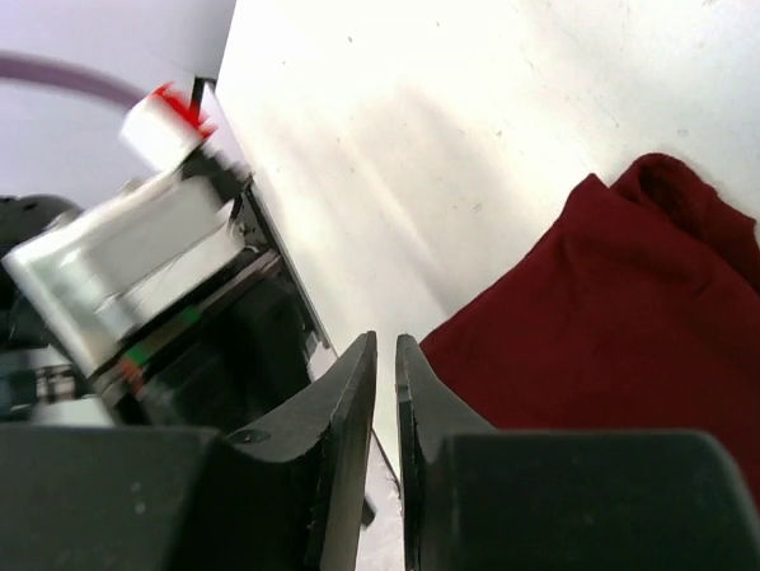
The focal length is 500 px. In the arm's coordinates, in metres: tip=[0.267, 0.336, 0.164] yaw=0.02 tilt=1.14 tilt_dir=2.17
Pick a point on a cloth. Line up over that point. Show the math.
Cloth: pixel (636, 321)
Spot straight below the gripper: (598, 324)
Gap right in the picture: about 0.019 m
Gap up in the picture: about 0.004 m
Picture right, in the arm's axes = (cos(yaw), sin(yaw)) = (cos(0.02), sin(0.02)) = (1.000, 0.020)
Picture up, in the arm's axes = (-sin(yaw), cos(yaw)) = (-0.020, 1.000)
Move = gap right * picture right + gap up * picture up = 0.019 * (1.000, 0.020) + 0.004 * (-0.020, 1.000) = (0.019, 0.004) m
Target = tip + move = (0.267, 0.336) + (0.019, 0.004) = (0.286, 0.340) m
Length of the move = sqrt(0.019^2 + 0.004^2) = 0.019 m
Lined up before moving (within 0.02 m)? 0.019 < 0.02, so yes
